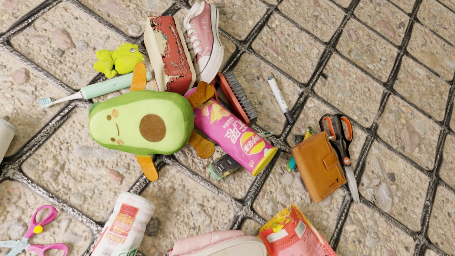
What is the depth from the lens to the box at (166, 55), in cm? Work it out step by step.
Edges: (158, 15), (181, 95)
Physical size parallel to the image plane ≈ 17.8 cm
Apparent size = √((181 − 158)² + (95 − 15)²) = 83 px
Focal length ≈ 330 px
Depth = focal length × physical size ÷ apparent size = 330 × 17.8 ÷ 83 = 70.8 cm
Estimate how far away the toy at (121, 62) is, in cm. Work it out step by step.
Edges: (93, 67), (142, 54)
Physical size parallel to the image plane ≈ 10.8 cm
Apparent size = √((142 − 93)² + (67 − 54)²) = 51 px
Depth = focal length × physical size ÷ apparent size = 330 × 10.8 ÷ 51 = 69.9 cm
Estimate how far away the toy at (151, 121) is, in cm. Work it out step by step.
Edges: (96, 141), (212, 142)
Physical size parallel to the image plane ≈ 21.9 cm
Apparent size = √((212 − 96)² + (142 − 141)²) = 116 px
Depth = focal length × physical size ÷ apparent size = 330 × 21.9 ÷ 116 = 62.3 cm
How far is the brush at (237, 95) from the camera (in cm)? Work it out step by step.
Edges: (217, 73), (255, 123)
Physical size parallel to the image plane ≈ 13.9 cm
Apparent size = √((255 − 217)² + (123 − 73)²) = 63 px
Depth = focal length × physical size ÷ apparent size = 330 × 13.9 ÷ 63 = 72.8 cm
